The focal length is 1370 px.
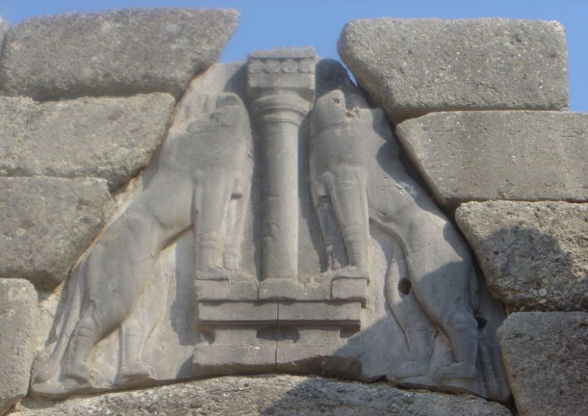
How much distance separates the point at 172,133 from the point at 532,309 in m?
1.79

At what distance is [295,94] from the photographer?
614 cm

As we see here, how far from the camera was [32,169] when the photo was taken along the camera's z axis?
19.8 feet

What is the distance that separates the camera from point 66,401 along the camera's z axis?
5504 millimetres

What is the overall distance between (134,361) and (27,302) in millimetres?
526

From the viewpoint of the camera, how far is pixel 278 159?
5.98 m

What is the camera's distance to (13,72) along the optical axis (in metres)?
6.36

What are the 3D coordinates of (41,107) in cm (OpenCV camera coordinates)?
(-116, -46, 626)

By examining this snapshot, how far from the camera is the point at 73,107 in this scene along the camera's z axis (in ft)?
20.5

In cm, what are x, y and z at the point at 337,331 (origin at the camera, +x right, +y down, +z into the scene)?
(18, 50, 557)

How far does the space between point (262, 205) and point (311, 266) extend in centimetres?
36

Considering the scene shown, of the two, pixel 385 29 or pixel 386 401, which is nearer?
pixel 386 401

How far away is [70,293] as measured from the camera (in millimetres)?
5793

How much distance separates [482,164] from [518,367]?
99cm

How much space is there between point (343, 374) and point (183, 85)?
1.61 metres

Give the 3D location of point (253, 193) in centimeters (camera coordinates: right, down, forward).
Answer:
(-18, -6, 599)

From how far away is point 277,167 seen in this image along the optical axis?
5961 mm

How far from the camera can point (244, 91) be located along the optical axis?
6.25 meters

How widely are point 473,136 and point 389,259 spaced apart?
0.69m
